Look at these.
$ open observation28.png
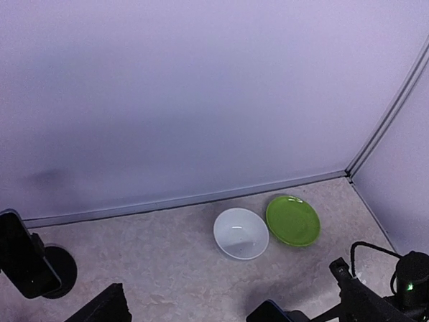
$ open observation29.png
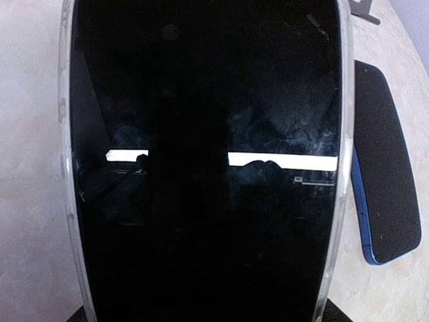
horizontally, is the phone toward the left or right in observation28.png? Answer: left
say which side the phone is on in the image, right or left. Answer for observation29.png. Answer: right
